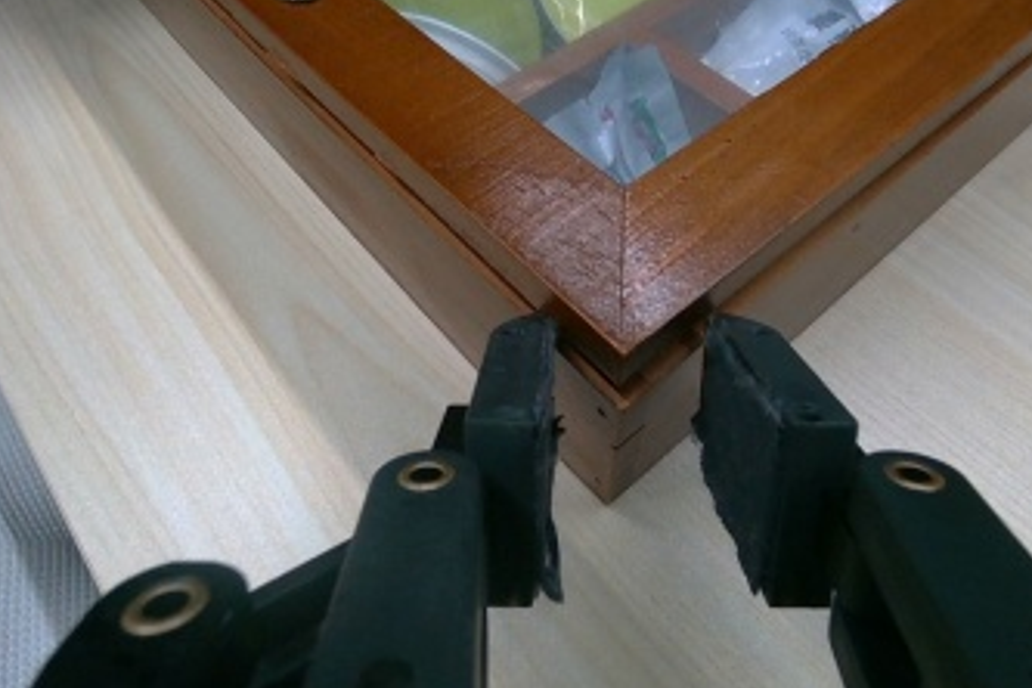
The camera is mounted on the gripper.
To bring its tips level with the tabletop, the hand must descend 4.5 centimeters.
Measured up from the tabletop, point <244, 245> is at 0.0 centimeters.
